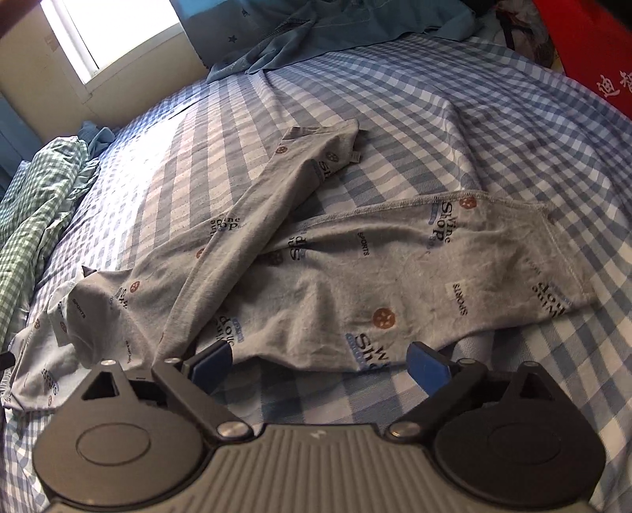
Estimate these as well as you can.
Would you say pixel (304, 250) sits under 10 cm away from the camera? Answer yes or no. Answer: no
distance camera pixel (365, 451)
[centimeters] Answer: Depth: 5.0 cm.
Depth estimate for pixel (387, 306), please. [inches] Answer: I'd estimate 8.5 in.
